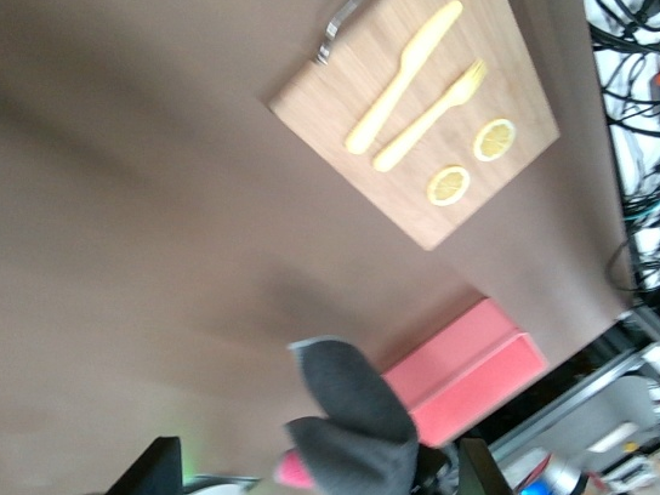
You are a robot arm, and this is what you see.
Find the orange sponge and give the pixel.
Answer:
orange sponge not found
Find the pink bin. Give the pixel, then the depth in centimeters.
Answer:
<470, 367>, 85 cm
